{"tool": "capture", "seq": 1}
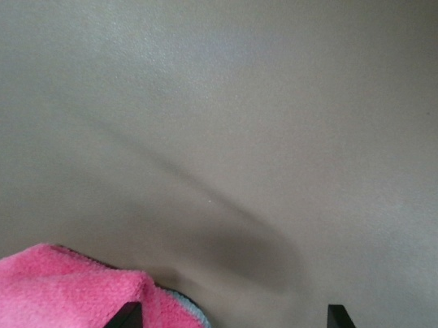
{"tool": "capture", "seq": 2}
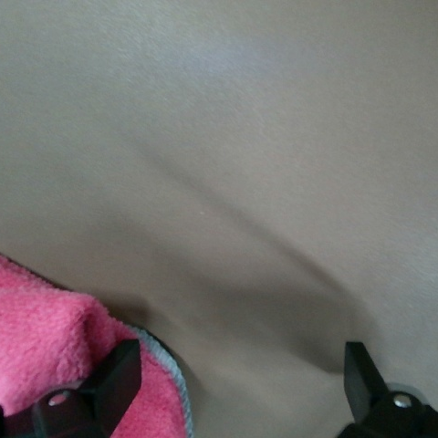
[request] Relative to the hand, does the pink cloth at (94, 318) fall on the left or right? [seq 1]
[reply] Pretty sure it's left.
